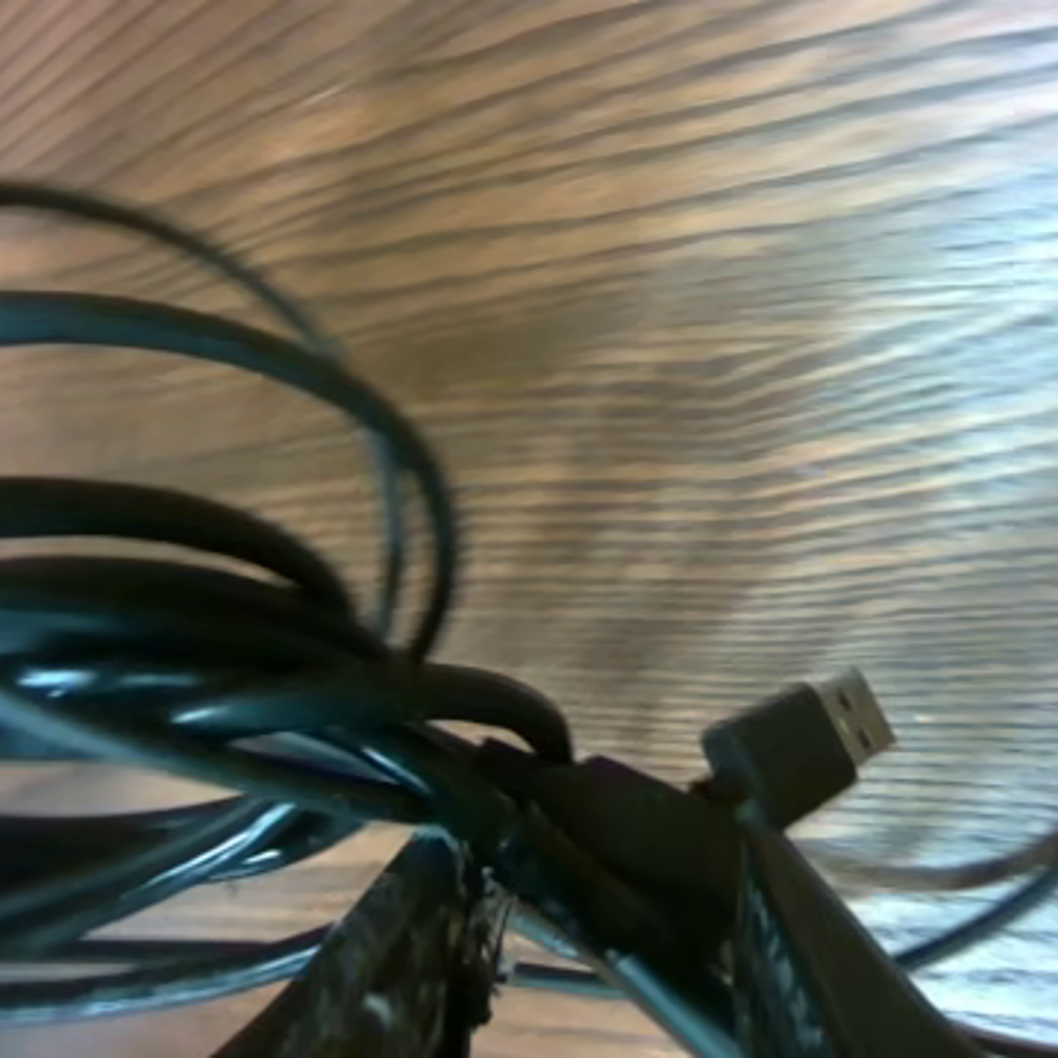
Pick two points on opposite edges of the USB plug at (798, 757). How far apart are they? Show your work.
Physical size ≈ 1.6 cm
Edges: (770, 700), (821, 802)
Apparent size = sqrt((821 - 770)^2 + (802 - 700)^2) = 114 px
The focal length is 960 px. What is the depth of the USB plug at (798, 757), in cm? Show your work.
Distance from the camera = focal length * physical size / apparent size = 960 * 1.6 / 114 = 13.5 cm
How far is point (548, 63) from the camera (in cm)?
18.5
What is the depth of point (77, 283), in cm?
26.7
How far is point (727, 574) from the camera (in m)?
0.186
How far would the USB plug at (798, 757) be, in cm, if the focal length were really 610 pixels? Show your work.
Distance from the camera = focal length * physical size / apparent size = 610 * 1.6 / 114 = 8.6 cm
